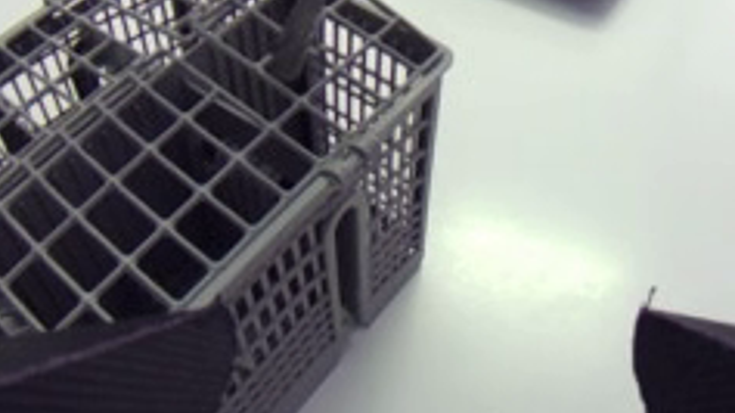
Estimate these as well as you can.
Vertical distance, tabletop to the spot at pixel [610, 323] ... 0cm
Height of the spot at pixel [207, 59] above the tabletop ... 12cm
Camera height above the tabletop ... 27cm
